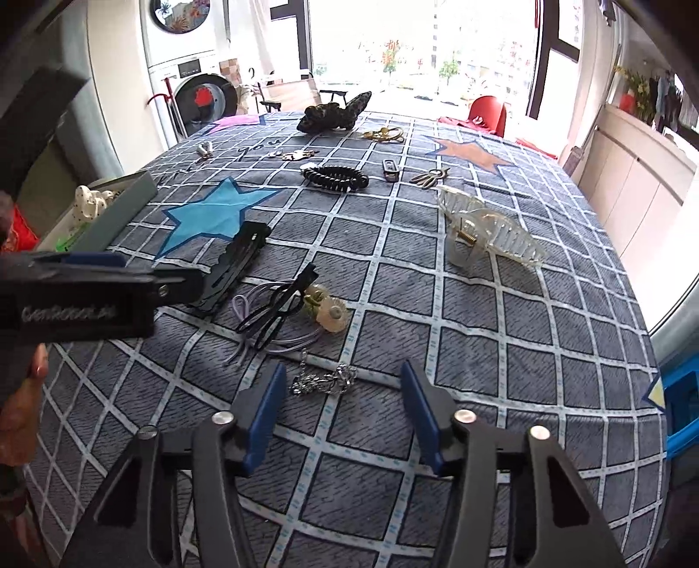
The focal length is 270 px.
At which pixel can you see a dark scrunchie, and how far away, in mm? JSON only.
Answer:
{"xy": [332, 116], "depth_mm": 330}

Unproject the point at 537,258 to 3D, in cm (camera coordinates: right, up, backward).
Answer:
(15.0, 3.1, -16.5)

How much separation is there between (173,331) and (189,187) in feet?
0.696

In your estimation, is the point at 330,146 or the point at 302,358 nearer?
the point at 302,358

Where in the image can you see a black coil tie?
(334,178)

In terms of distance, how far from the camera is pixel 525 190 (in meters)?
0.245

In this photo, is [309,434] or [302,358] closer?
[309,434]

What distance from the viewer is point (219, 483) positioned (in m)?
0.049

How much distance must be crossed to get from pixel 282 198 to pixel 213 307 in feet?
0.408

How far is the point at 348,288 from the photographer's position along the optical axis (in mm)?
161

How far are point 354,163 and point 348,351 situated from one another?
22.2cm

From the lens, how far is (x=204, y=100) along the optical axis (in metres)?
1.206

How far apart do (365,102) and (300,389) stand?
0.391m

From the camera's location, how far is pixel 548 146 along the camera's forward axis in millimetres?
1130

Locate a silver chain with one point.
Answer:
(323, 380)

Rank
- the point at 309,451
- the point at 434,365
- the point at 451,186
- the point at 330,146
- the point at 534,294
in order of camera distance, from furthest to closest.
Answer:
the point at 330,146
the point at 451,186
the point at 534,294
the point at 434,365
the point at 309,451

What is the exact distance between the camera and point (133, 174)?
0.825 feet

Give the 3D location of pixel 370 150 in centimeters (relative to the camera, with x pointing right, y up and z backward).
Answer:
(3.6, 18.4, -29.7)

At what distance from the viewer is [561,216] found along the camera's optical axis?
0.222 meters

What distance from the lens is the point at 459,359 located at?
0.129 meters
